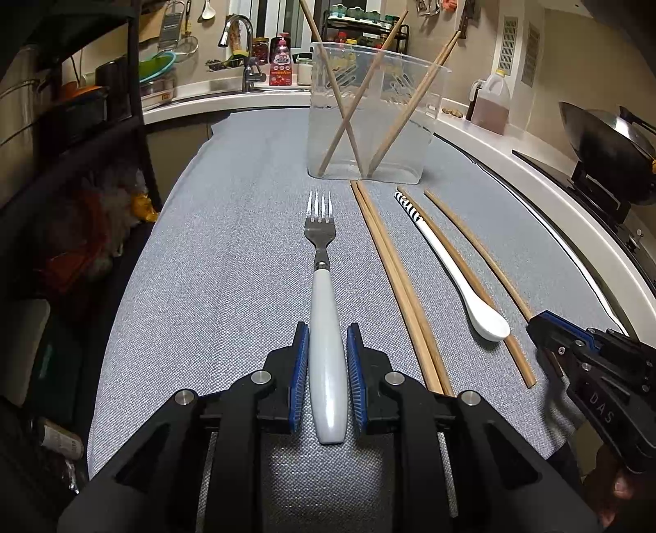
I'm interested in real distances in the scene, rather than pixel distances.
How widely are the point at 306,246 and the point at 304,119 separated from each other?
468 millimetres

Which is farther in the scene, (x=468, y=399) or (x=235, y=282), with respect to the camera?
(x=235, y=282)

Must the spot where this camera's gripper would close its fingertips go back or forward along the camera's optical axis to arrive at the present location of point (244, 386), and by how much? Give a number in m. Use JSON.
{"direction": "back", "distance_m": 0.058}

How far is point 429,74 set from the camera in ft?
0.633

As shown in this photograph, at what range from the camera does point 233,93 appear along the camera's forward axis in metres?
0.836

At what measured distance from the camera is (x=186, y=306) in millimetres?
134

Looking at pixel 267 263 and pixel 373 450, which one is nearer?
pixel 373 450

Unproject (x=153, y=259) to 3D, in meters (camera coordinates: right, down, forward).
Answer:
(-0.132, -0.005, 0.158)

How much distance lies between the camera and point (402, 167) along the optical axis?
0.278m

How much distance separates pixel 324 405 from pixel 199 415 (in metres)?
0.053

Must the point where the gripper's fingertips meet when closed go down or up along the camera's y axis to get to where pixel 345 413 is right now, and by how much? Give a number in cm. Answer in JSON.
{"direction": "down", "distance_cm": 2.8}

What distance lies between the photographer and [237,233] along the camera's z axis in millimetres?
188

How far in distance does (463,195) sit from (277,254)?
252mm

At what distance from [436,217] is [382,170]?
90 millimetres

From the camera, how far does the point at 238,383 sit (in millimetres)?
73

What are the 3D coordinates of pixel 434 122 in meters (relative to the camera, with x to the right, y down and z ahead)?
(0.124, -0.168, 0.241)

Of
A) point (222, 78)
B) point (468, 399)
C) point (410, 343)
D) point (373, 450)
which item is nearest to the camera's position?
point (468, 399)

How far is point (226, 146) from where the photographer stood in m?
0.351

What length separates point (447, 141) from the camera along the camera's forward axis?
479 millimetres

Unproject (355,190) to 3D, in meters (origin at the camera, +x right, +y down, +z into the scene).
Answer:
(0.028, -0.079, 0.253)

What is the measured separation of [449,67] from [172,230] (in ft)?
3.327

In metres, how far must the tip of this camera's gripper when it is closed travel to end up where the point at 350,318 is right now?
0.018

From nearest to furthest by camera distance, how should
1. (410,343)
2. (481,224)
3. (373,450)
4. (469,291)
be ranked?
(373,450) → (410,343) → (469,291) → (481,224)

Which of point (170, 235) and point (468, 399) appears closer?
point (468, 399)

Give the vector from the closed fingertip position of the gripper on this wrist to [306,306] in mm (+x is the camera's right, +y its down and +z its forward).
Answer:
(-13, -12, 14)

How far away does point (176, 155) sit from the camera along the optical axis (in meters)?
0.632

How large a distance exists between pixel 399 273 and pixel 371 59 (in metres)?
0.209
